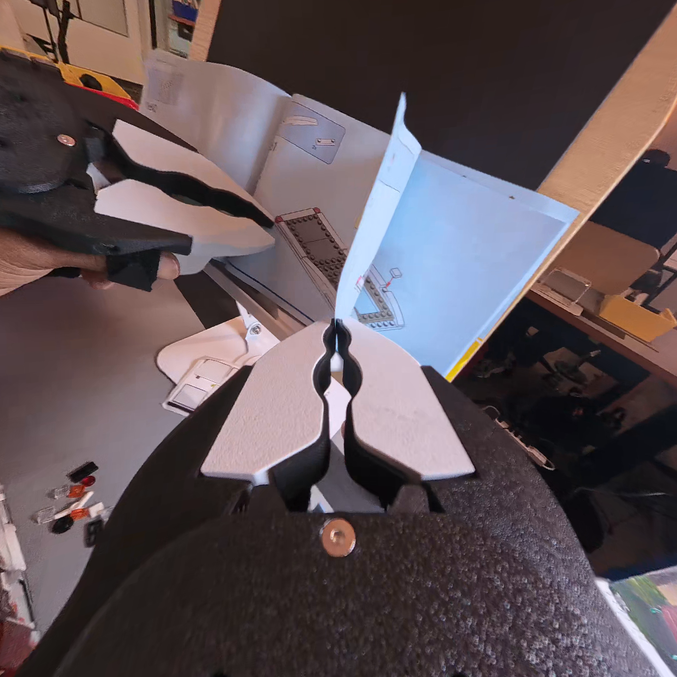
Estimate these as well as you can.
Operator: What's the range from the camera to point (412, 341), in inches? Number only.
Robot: 6.3
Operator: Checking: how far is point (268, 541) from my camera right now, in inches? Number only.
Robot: 1.9
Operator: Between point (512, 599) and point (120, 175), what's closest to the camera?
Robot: point (512, 599)
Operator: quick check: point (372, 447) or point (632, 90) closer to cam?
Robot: point (372, 447)
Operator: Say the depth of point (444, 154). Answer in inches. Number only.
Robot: 5.8
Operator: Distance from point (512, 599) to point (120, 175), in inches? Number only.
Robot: 9.0
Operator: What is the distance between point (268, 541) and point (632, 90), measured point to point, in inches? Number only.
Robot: 7.6
